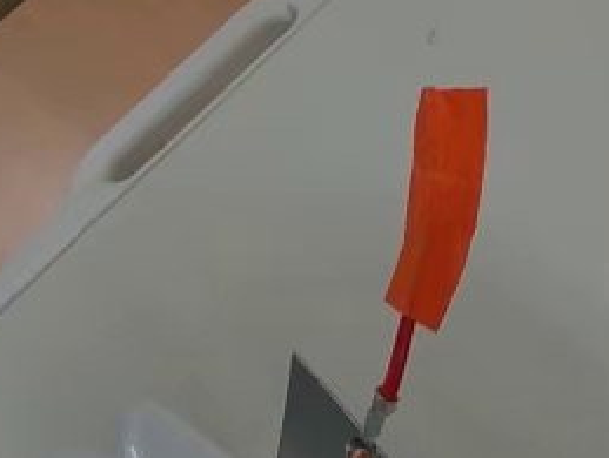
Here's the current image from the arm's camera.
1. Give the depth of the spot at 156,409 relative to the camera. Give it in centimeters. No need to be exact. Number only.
31
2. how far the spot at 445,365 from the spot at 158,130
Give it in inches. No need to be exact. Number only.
7
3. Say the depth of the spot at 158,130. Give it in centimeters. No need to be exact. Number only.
38
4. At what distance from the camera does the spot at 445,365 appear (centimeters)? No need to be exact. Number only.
28
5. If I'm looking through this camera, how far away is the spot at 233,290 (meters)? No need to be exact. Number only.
0.32
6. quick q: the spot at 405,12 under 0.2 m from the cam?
No.
